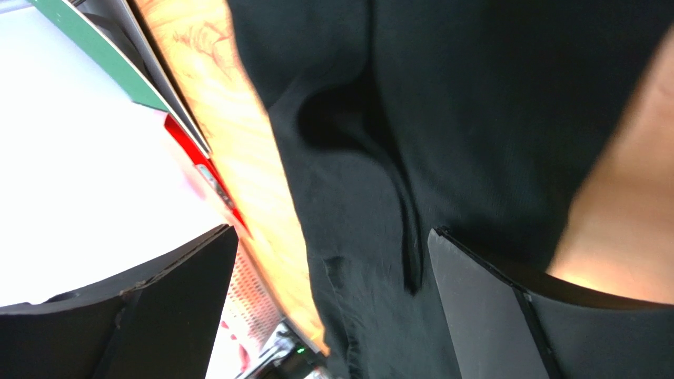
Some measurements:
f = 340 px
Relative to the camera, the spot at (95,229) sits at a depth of 698 millimeters.
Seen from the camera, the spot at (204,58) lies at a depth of 304 millimeters.
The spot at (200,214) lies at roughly 831 millimeters from the camera.
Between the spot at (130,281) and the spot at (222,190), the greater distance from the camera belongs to the spot at (222,190).
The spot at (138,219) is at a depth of 745 millimeters.
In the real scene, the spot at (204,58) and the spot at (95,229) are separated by 582 millimeters, point to point.
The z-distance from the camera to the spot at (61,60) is 604 millimeters.
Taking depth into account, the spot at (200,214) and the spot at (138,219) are 137 millimeters apart.
